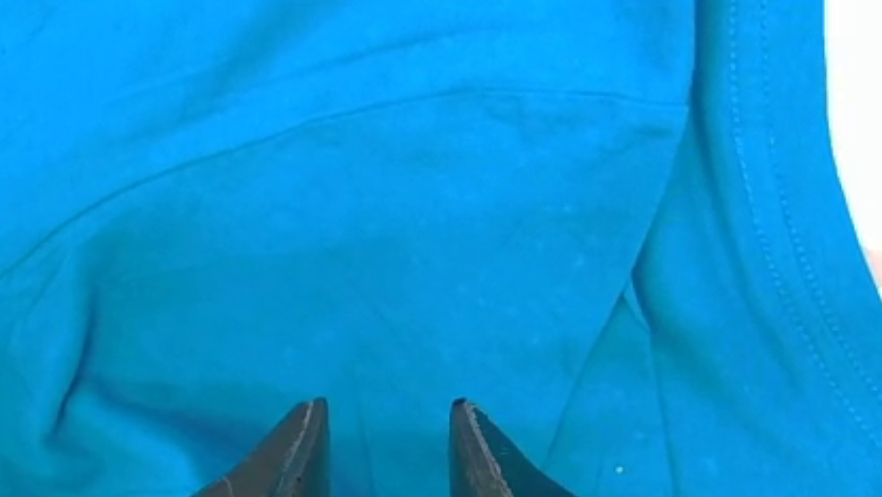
> Project the fingertip-to-teal-blue t-shirt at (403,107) vector onto the approach axis: how long is it, in cm?
9.4 cm
